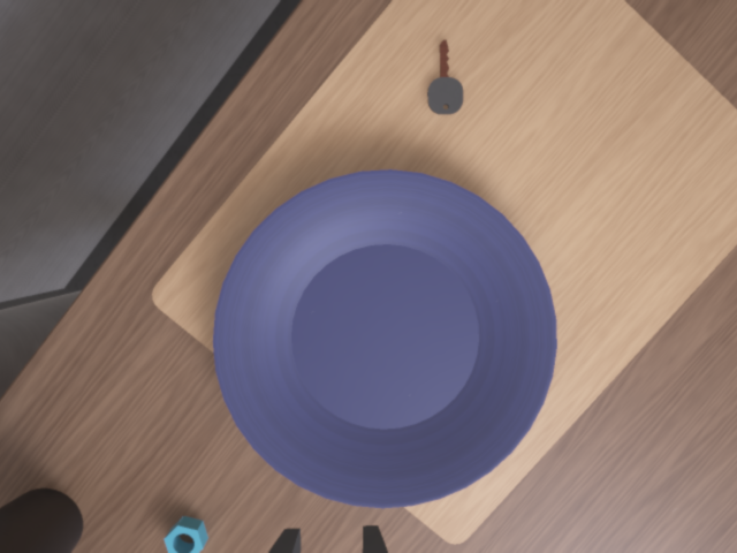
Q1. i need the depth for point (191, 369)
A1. roughly 39.2 centimeters

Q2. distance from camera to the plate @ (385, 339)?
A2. roughly 38.6 centimeters

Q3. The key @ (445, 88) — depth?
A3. roughly 36.8 centimeters

